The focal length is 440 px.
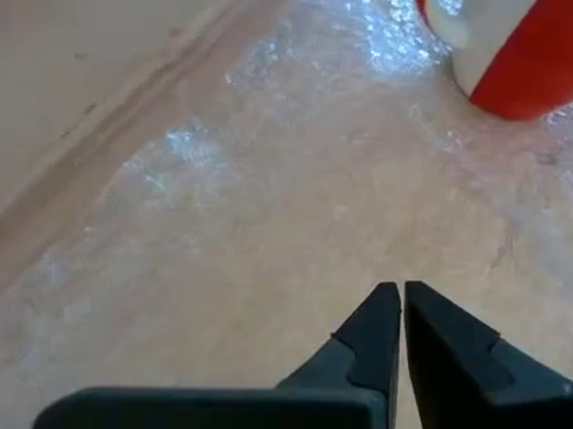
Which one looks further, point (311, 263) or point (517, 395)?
point (311, 263)

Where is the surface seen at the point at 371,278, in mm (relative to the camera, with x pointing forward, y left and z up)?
(173, -34, -26)

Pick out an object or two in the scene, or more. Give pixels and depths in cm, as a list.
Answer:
- red-and-white ceramic mug [561, 36]: 16.0 cm
- pale wooden table [29, 83]: 19.4 cm

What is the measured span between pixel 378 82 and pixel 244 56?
0.216ft

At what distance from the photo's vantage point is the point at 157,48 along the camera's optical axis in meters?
0.211

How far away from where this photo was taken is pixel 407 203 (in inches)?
7.48

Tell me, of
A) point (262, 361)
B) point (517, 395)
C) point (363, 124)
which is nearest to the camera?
point (517, 395)

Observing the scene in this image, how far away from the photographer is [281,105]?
20.5cm

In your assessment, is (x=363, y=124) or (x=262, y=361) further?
(x=363, y=124)

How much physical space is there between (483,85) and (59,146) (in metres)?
0.185

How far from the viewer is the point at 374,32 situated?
0.233 metres

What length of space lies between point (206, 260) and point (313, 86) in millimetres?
99

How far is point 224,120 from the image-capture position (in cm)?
19.7

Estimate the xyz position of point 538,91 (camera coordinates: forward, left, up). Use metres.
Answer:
(0.188, -0.114, 0.056)

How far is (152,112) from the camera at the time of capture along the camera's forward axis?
19.5cm

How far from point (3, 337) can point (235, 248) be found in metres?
0.078

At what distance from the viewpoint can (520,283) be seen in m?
0.180

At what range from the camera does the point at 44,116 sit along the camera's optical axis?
0.188 metres
